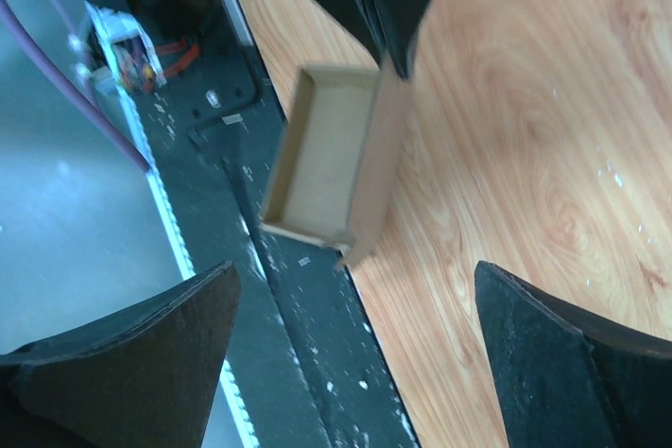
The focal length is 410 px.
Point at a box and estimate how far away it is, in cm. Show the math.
Location: (334, 177)
Endpoints: (315, 245), (360, 68)
Span in the image = √((360 − 315)² + (245 − 68)²) = 183 px
Actual span ≈ 13.4 cm
Depth = focal length × actual span ÷ span in the image = 410 × 13.4 ÷ 183 = 30.0 cm
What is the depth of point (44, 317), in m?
0.351
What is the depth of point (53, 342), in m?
0.079
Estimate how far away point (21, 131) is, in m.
0.367
